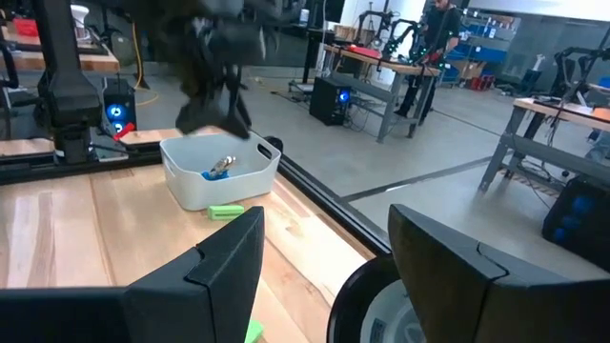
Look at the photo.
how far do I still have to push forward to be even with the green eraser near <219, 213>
35.7 cm.

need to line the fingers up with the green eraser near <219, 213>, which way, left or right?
Left.

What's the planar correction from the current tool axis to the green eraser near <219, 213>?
Left: 14.9 cm; down: 19.4 cm.

